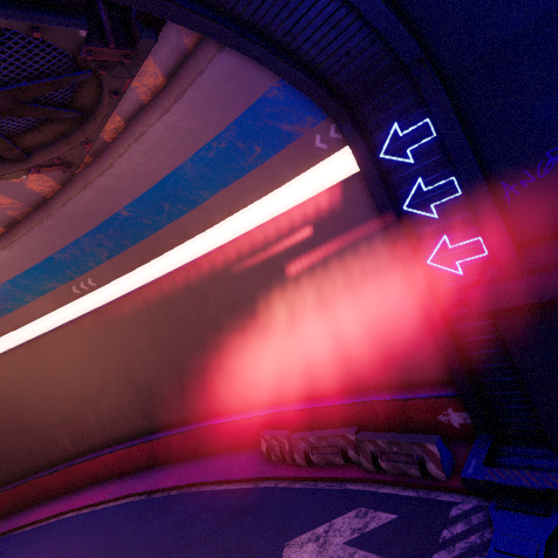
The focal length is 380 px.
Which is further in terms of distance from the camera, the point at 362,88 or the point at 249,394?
the point at 249,394

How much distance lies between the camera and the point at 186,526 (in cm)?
1265

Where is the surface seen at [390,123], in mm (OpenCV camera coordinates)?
(2640, -3660, 8367)

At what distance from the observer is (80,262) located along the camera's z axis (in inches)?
651

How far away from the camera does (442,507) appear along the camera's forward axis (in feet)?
28.2

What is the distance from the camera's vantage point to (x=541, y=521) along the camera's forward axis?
23.2 ft

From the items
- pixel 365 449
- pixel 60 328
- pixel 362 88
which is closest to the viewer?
pixel 362 88

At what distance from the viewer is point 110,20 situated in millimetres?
6147

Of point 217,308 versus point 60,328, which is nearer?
point 217,308

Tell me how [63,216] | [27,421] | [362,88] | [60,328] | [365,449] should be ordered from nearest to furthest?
[362,88] → [365,449] → [63,216] → [60,328] → [27,421]

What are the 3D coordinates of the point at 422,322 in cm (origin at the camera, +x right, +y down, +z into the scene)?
(399, 118, 1027)

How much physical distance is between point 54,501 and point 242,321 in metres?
14.1

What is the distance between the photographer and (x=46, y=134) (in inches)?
352

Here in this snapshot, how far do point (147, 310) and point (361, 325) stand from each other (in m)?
9.82

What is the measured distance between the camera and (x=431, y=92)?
23.9ft

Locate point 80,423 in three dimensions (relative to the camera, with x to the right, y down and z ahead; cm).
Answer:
(-976, 705, 1995)

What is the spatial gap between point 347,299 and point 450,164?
5.19 m

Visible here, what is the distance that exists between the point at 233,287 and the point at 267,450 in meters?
5.87

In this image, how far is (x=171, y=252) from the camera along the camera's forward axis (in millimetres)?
15730

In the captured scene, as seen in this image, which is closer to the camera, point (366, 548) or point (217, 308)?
point (366, 548)

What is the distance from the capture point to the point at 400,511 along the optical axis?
9.05m

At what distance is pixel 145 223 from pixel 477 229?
37.5 ft

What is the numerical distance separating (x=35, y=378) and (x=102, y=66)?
60.6ft
